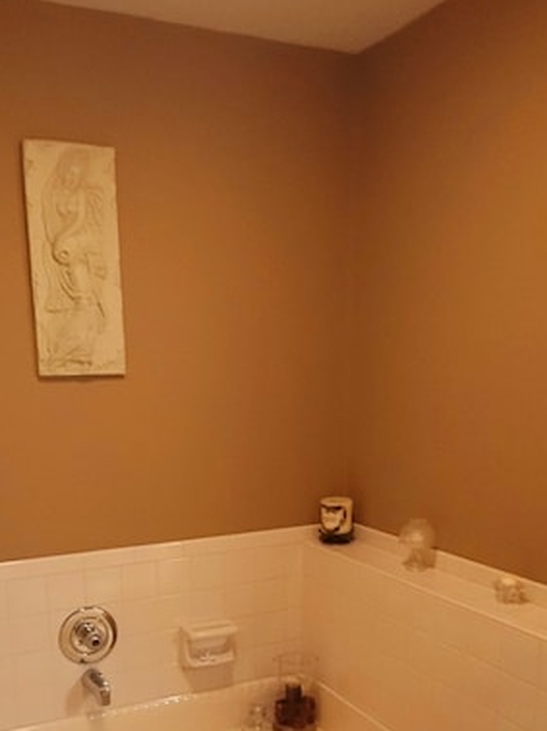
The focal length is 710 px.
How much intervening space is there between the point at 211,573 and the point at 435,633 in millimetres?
721

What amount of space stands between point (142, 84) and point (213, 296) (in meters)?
0.56

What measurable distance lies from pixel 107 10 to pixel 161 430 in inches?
41.8

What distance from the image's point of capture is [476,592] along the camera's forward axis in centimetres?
174

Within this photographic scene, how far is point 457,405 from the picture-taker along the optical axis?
1.94 meters

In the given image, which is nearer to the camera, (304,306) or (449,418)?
(449,418)

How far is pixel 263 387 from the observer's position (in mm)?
2234

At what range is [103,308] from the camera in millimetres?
1978

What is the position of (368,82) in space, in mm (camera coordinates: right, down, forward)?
(260, -779, 2374)

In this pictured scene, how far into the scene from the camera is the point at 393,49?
2.28 meters

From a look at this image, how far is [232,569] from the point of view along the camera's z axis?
6.99 feet

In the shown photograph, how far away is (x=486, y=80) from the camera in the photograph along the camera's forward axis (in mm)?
1949

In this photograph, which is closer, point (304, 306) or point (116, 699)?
point (116, 699)

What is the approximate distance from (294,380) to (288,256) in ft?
1.20

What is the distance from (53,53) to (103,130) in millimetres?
201

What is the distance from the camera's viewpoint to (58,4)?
6.50ft

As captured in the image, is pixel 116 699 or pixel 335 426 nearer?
pixel 116 699

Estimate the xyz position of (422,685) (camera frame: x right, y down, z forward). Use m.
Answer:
(0.38, 0.82, 1.71)

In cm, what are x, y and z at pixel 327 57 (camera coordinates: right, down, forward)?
(14, -85, 238)

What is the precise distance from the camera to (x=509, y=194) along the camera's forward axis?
185 centimetres

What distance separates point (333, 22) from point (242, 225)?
55 cm
